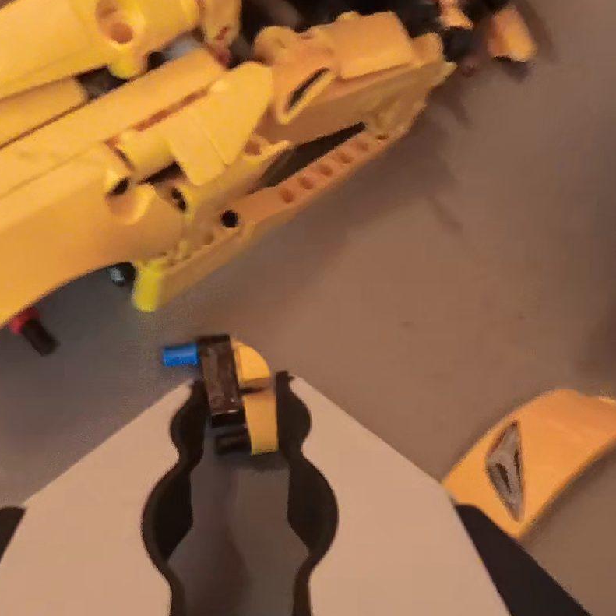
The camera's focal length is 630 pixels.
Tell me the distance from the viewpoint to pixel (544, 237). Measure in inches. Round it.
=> Approximately 9 in.
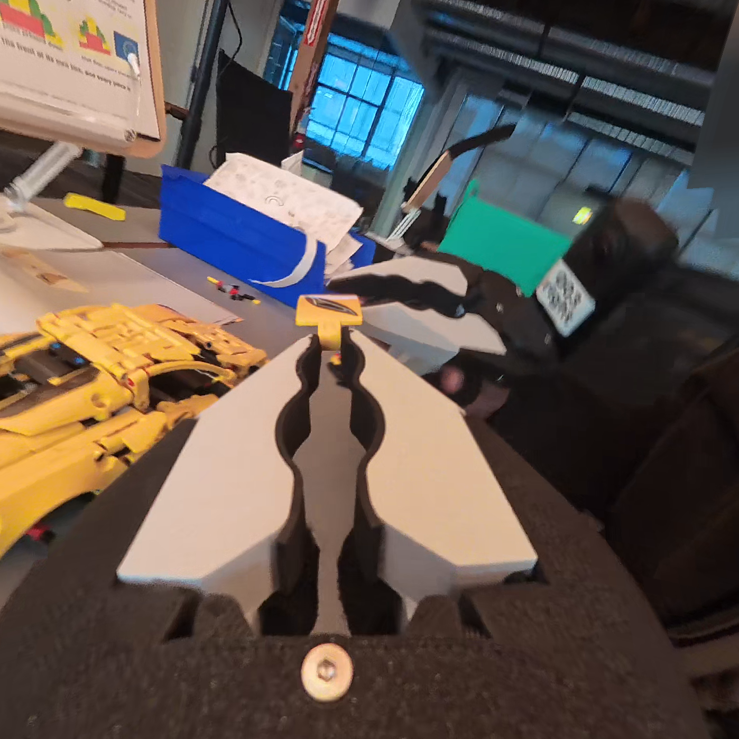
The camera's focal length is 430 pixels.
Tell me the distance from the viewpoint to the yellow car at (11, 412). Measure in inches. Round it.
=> Approximately 6 in.
